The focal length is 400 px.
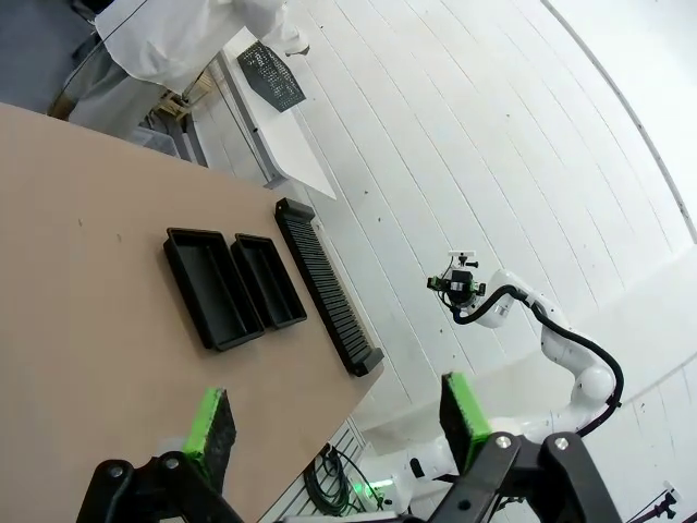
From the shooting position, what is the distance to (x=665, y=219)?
64.28 inches

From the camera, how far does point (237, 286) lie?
62.8cm

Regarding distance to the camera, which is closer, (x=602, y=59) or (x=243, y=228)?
(x=243, y=228)

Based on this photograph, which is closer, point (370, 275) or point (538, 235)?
point (538, 235)

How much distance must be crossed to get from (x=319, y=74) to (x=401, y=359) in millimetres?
1765

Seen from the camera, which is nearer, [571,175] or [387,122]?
[571,175]

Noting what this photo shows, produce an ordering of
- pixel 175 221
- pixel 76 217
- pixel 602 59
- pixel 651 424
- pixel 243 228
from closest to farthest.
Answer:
pixel 76 217, pixel 175 221, pixel 243 228, pixel 651 424, pixel 602 59

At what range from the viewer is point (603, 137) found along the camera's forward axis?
69.30 inches

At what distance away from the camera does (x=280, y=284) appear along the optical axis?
0.791m

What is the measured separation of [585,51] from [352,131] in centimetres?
150.5

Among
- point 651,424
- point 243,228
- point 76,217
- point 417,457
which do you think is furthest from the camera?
point 651,424

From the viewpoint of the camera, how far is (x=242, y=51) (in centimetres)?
159.7

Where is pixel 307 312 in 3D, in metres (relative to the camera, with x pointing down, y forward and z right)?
(0.104, 0.873, -0.092)

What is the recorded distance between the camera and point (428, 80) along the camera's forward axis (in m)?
2.066

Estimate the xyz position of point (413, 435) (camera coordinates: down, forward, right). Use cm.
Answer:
(94.5, 203.5, 36.0)

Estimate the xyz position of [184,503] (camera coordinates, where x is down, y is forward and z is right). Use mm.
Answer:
(59, 80, -41)

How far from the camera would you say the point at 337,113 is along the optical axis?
2219mm

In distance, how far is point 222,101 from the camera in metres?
2.440

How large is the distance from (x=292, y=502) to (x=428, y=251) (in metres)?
1.562

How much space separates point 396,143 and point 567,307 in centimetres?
128.4

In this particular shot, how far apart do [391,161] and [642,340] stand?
1.682 m

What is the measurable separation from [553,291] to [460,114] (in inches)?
42.39

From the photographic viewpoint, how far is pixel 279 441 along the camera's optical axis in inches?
21.66
